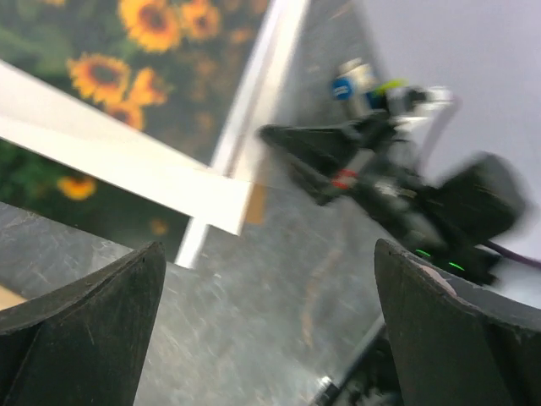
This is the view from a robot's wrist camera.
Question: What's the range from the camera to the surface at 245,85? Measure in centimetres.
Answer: 38.8 cm

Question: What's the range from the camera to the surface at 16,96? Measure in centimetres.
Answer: 26.1 cm

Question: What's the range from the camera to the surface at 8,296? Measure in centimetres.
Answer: 23.8 cm

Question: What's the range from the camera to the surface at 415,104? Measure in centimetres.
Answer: 37.8 cm

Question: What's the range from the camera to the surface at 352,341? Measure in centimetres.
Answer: 46.0 cm

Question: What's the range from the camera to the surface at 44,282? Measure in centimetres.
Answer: 26.4 cm

